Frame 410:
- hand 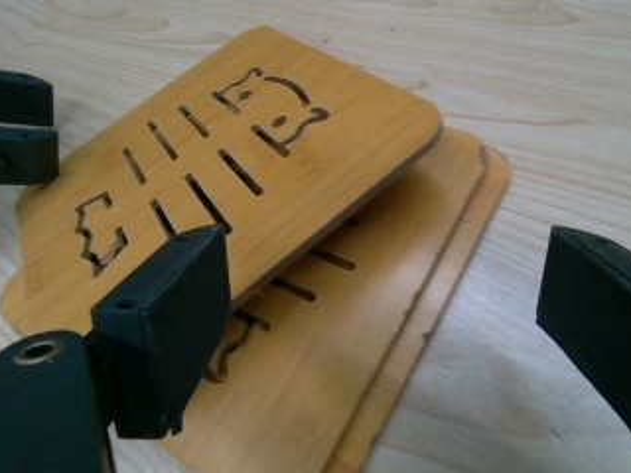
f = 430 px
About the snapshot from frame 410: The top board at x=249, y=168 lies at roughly 15 cm from the camera.
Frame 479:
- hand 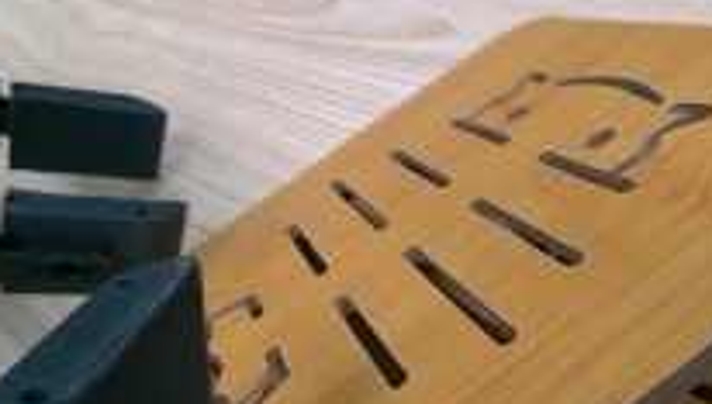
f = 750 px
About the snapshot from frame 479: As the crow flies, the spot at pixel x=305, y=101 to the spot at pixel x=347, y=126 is 2 cm.
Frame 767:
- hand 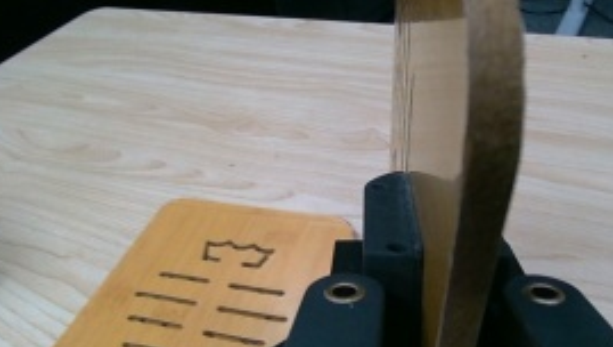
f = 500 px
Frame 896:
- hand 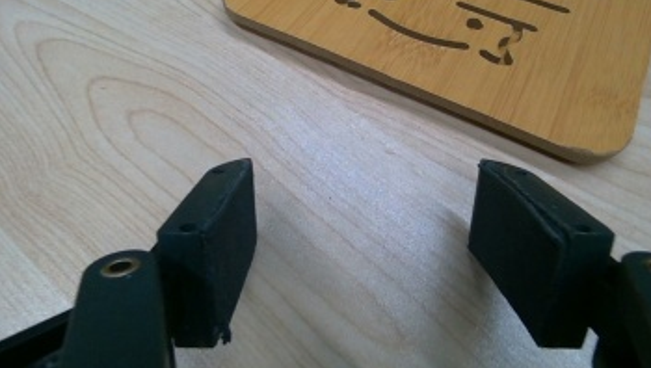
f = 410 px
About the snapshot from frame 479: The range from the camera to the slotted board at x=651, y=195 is 10 cm.
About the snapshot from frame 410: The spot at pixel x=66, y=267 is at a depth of 16 cm.
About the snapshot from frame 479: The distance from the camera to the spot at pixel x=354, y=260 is 14 cm.
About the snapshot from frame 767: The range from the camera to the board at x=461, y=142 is 5 cm.
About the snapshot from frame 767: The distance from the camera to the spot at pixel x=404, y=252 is 8 cm.
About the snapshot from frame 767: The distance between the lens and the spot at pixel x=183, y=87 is 48 cm.
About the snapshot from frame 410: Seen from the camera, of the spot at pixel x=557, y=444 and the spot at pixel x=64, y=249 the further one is the spot at pixel x=64, y=249.
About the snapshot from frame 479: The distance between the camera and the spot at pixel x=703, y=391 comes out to 12 cm.
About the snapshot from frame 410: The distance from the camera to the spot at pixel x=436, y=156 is 16 cm.
